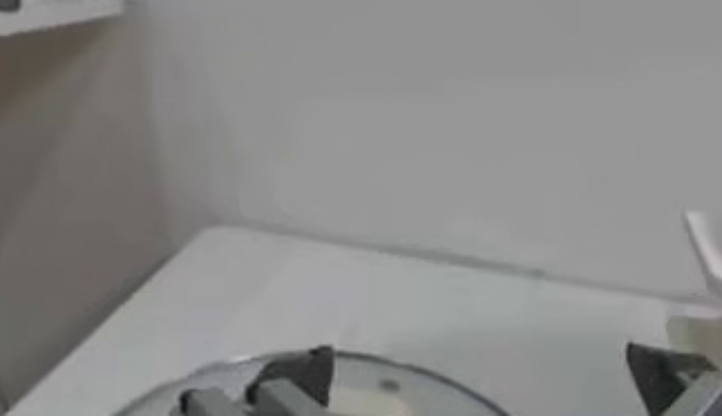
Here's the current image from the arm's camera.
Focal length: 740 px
Of the point at [510, 358] and the point at [197, 34], the one with the larger depth is the point at [197, 34].
Depth-wise, of the point at [166, 403] and the point at [492, 39], the nearer is the point at [166, 403].
The depth of the point at [615, 307] is 66.1 cm.
From the look of it, the point at [678, 65] is 62.1 cm from the camera.
The point at [584, 54] lies at roughly 63.5 cm from the camera.
